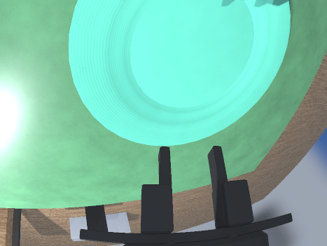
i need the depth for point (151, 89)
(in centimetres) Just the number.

21.3

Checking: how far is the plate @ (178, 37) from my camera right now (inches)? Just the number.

7.1

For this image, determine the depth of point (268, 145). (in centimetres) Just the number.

44.3

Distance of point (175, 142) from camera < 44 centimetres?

yes

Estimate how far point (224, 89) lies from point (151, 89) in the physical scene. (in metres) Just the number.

0.102

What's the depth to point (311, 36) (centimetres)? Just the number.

24.5

